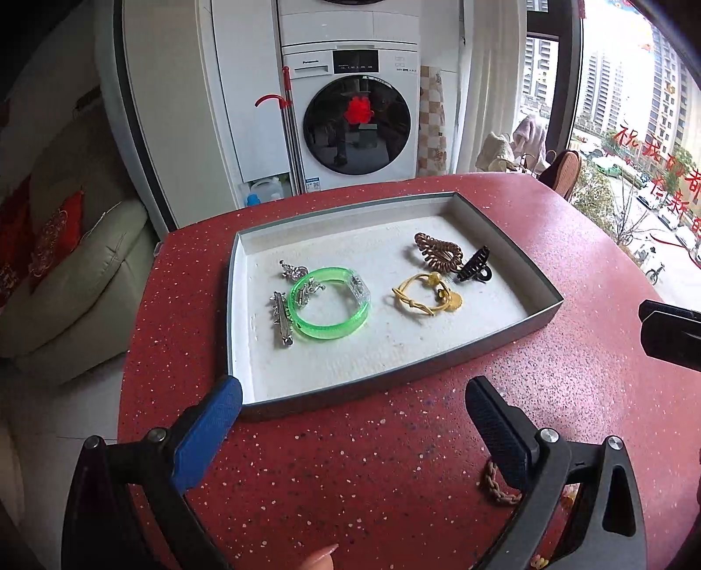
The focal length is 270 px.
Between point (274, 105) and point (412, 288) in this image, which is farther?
point (274, 105)

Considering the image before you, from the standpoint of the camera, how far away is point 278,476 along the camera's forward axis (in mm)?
156

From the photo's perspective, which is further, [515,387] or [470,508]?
[515,387]

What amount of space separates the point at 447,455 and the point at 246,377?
16.3cm

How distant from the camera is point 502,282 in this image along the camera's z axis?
0.853ft

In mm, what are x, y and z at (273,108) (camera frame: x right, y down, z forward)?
(-337, -809, 897)

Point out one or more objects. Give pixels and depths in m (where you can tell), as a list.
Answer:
- green bangle (330, 303)
- silver hair clip (281, 320): 0.230 m
- shallow grey tray (394, 382): 0.186 m
- washing machine (355, 119): 0.996 m
- brown coiled hair tie (440, 254)
- red speckled worktop (394, 461): 0.161 m

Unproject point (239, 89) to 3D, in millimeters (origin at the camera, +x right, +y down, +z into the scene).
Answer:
(-466, -860, 783)

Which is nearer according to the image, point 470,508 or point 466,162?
point 470,508

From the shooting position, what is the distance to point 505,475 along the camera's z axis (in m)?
0.065

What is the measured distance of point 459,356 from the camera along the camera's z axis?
191 millimetres

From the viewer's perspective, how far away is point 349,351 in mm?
219

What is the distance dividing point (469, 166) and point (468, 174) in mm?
871

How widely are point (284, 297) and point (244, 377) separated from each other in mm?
91

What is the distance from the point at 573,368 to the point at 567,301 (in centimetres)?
9.2

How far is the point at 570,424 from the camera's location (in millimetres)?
156

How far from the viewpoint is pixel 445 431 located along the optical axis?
6.79 inches

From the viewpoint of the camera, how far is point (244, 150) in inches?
39.38
